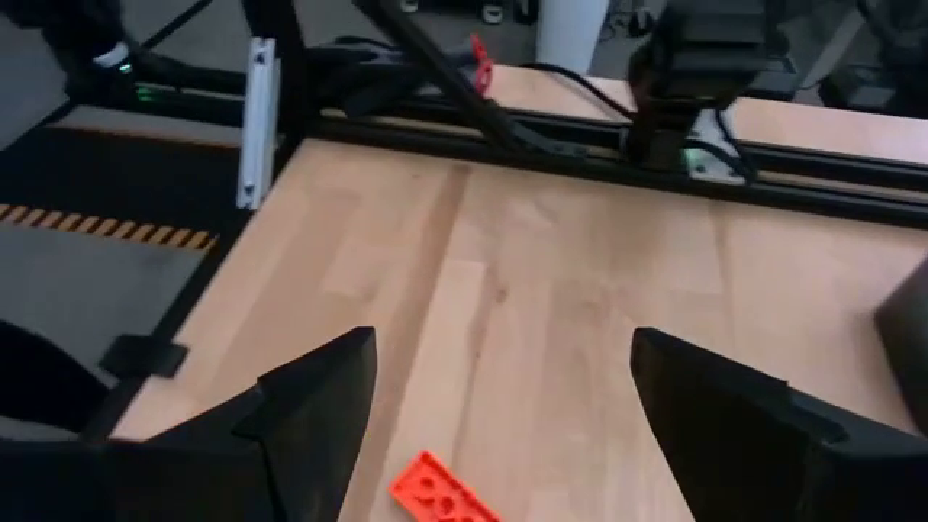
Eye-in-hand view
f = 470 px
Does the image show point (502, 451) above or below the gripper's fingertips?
In the image, point (502, 451) is below the gripper's fingertips.

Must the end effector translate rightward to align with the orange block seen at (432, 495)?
No

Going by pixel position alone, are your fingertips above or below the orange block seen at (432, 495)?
In the photo, the fingertips are above the orange block seen at (432, 495).

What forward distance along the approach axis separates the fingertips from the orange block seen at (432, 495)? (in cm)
Around 11.3 centimetres to go.

